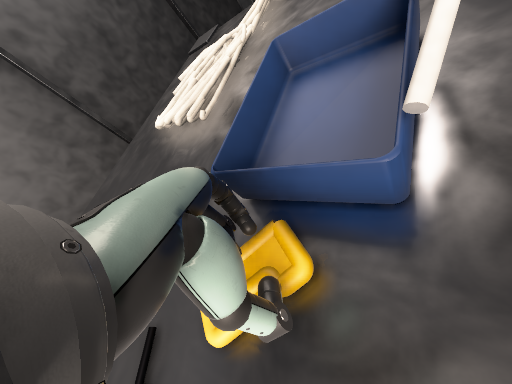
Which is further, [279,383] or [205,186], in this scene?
[279,383]

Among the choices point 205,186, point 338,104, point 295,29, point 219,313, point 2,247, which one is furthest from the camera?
point 295,29

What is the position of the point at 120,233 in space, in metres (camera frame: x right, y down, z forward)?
(-0.039, 0.012, 0.062)

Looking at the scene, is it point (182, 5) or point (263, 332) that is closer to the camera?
point (263, 332)

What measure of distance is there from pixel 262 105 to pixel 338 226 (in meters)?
0.181

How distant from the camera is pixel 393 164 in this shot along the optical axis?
0.119 meters

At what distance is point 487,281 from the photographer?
4.40 inches

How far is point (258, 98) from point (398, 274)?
230 millimetres

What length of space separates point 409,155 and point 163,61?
50.81 inches

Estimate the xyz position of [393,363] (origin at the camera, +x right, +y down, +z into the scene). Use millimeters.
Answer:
(73, 91, 116)

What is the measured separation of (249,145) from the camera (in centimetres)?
25.7

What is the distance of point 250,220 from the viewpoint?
7.48 inches

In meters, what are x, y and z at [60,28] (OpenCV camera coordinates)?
(-0.723, -0.605, 0.805)

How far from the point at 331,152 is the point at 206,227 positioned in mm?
156

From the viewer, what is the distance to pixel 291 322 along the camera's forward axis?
127 millimetres

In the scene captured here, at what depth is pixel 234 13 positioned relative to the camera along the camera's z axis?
1.492 metres

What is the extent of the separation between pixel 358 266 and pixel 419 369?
5.6 centimetres

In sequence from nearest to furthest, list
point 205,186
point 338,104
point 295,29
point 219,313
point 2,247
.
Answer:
point 2,247 → point 219,313 → point 205,186 → point 338,104 → point 295,29

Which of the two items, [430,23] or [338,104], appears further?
[338,104]

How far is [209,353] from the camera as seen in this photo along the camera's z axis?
17.8 cm

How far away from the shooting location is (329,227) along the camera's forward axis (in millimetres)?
174

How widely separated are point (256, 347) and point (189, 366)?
0.069m

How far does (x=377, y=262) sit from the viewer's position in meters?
0.144
